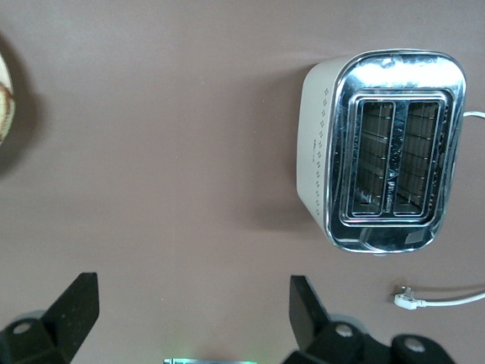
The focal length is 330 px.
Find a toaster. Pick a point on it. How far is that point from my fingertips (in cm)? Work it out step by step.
Where the fingertips would meet: pixel (196, 282), depth ≈ 16.4 cm
Toaster: pixel (381, 119), depth ≈ 39.5 cm
Forward = object depth - fingertip depth = 39.5 - 16.4 = 23.1 cm
Right of the fingertips ≈ 21.0 cm
Down from the fingertips ≈ -11.3 cm
Distance = √(forward² + right² + down²) = √(23.1² + 21.0² + (-11.3)²) = 33.2 cm
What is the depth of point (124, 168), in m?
0.574
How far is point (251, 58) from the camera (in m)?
0.533
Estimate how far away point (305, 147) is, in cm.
49.3
